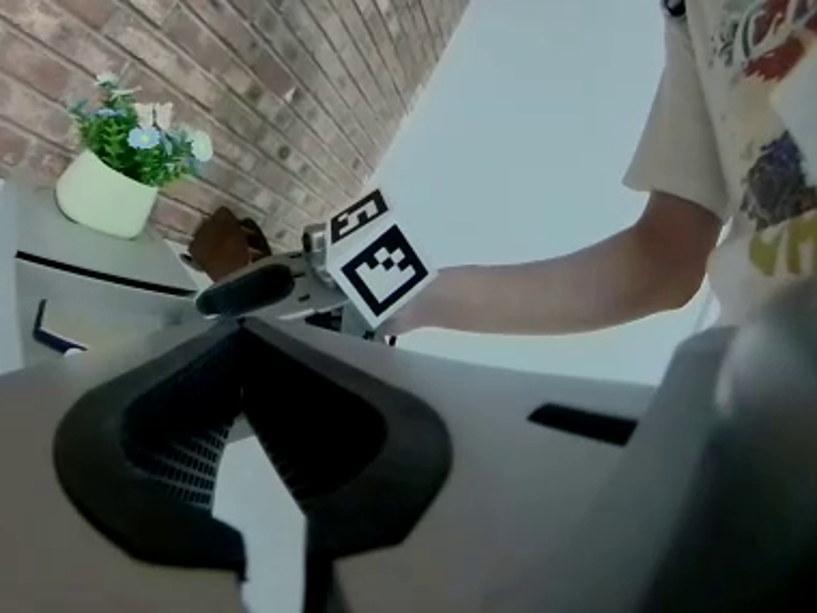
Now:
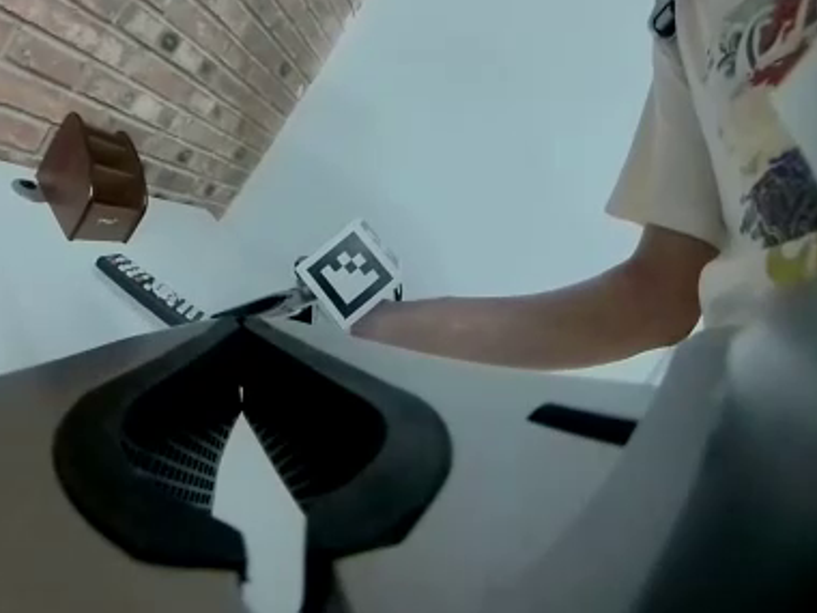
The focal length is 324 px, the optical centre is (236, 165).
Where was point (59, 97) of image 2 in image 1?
[210, 194]
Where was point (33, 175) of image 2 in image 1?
[186, 250]
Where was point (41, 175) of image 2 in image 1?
[194, 250]
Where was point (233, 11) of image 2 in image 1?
[326, 127]
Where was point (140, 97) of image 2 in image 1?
[260, 192]
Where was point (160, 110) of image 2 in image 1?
[271, 201]
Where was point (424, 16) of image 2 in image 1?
[465, 117]
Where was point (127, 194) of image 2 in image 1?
hidden
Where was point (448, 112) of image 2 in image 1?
[485, 198]
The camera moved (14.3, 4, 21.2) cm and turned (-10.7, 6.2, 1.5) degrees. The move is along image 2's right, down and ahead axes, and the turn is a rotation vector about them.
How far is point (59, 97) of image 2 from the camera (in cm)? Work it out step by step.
Same point in image 1: (210, 194)
Lens distortion: too large to triangulate
Depth: about 45.6 cm
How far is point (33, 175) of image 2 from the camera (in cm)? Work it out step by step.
Same point in image 1: (186, 250)
Lens distortion: too large to triangulate
Depth: about 46.1 cm
